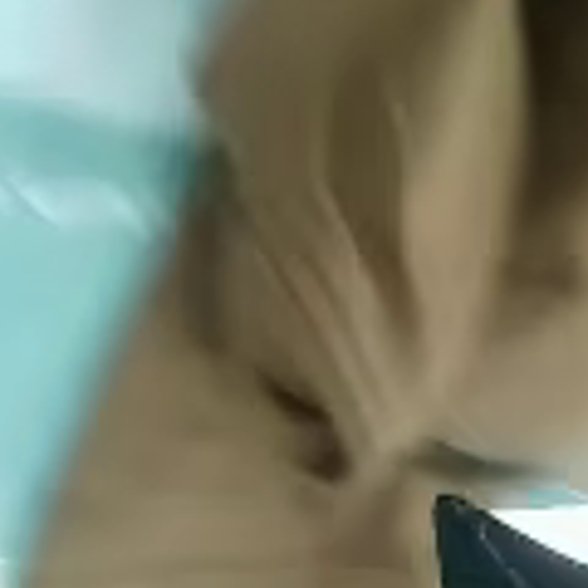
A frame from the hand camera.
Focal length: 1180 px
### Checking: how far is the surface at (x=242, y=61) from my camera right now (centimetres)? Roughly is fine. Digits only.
25

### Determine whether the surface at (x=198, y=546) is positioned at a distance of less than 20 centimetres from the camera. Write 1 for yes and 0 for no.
0

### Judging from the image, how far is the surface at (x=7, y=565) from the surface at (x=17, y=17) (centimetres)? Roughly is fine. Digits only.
12

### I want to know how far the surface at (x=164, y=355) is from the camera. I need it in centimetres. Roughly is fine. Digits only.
27

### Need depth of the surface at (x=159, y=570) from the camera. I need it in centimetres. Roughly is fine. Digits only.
30

